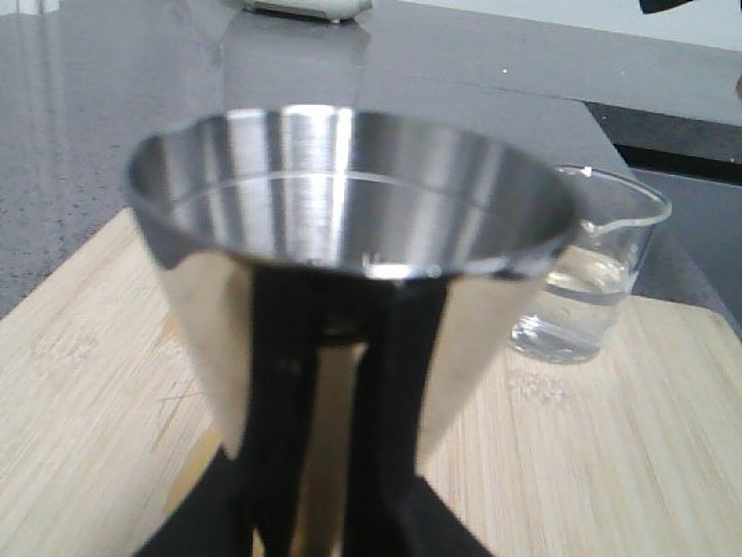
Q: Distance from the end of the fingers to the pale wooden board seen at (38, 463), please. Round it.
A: The gap between the jaw tips and the pale wooden board seen at (38, 463) is about 0.10 metres.
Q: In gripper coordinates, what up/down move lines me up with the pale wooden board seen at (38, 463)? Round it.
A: The gripper's vertical error to the pale wooden board seen at (38, 463), expressed in its own frame, is 0.03 metres down.
